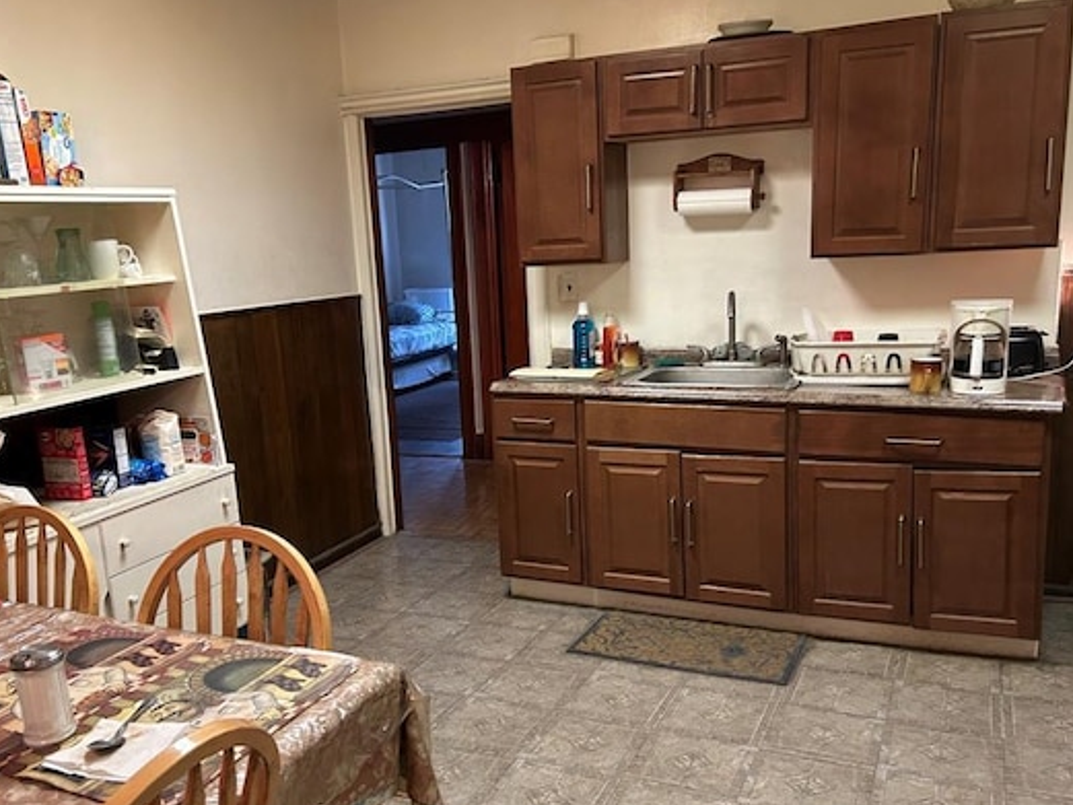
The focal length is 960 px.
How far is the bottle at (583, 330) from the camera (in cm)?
404.3
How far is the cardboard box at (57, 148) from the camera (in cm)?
292.2
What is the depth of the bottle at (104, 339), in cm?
314.8
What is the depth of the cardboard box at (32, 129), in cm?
282.8
